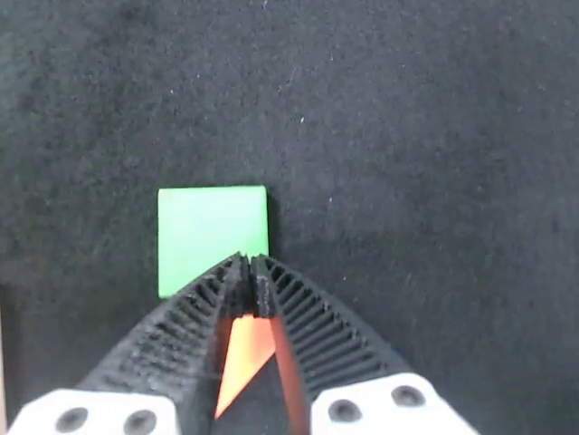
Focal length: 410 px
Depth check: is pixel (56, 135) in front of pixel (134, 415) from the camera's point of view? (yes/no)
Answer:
No
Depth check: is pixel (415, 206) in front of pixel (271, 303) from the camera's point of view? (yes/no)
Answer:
No
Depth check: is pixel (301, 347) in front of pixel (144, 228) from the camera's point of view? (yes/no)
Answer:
Yes
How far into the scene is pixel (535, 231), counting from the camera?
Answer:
15.1 centimeters
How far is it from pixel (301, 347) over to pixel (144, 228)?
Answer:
7.9 centimeters
